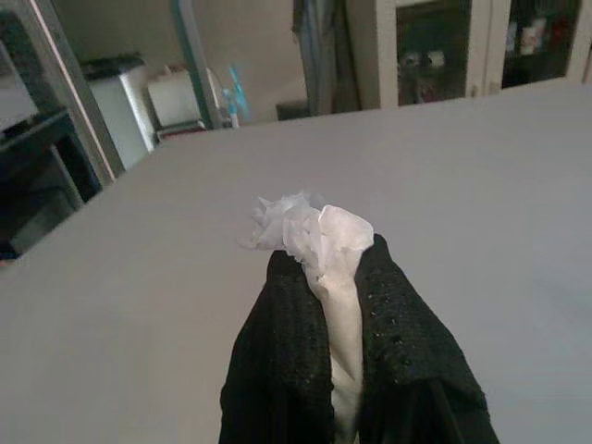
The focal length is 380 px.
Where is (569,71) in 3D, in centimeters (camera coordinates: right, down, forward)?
(87.0, -47.2, 118.3)

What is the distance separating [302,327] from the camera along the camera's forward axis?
0.062 meters

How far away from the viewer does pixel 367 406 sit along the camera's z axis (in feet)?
0.202

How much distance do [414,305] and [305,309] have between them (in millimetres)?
19

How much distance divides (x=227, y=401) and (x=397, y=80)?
50.86 inches

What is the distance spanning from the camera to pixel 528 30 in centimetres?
117.2

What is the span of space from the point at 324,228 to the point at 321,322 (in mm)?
24

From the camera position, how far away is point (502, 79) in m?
1.230

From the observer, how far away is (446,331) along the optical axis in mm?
63

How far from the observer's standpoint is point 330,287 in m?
0.070

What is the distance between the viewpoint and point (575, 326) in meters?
0.183

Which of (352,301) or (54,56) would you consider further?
(54,56)

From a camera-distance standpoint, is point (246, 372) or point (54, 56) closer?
point (246, 372)

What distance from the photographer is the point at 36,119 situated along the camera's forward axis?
1036mm

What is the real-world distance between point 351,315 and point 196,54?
155.0 centimetres

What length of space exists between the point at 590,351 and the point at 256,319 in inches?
7.13

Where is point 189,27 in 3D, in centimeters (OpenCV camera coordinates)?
(-40.2, -71.2, 137.8)

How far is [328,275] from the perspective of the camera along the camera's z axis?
0.072 m

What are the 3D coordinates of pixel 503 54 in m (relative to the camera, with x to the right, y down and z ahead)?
(0.635, -0.509, 1.140)

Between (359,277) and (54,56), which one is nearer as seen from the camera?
(359,277)
